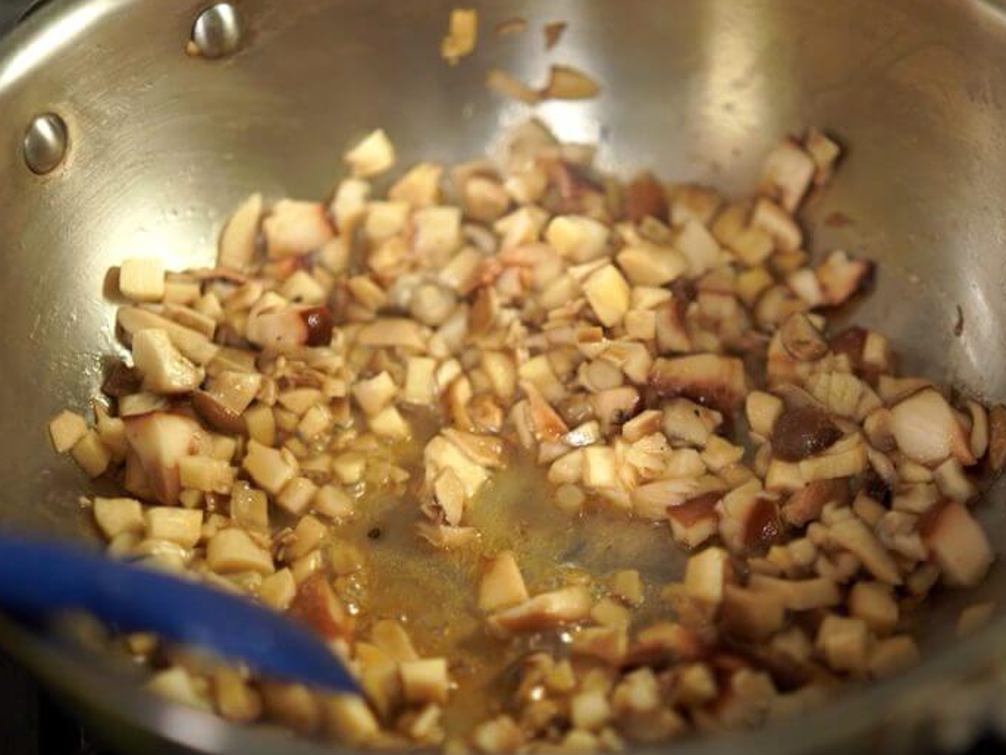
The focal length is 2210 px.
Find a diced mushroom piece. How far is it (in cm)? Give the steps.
Position in the image: (544, 613)
Edges: (489, 627), (591, 600)
Size in the image = sqrt((591 - 489)^2 + (627 - 600)^2) = 106 px
Physical size: about 2.2 cm
Depth = focal length * physical size / size in the image = 2210 * 2.2 / 106 = 45.9 cm
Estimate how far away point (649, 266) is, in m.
0.522
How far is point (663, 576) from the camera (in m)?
0.478
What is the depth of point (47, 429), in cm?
47.8
